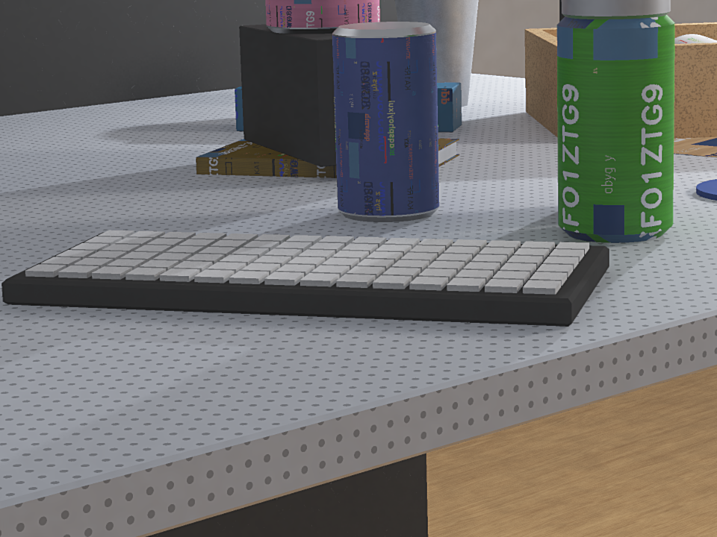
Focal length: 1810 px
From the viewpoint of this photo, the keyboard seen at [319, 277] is 921 millimetres away.
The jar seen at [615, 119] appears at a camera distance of 1045 millimetres.
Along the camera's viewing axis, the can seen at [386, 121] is 1132 millimetres out.
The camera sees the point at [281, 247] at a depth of 996 millimetres.
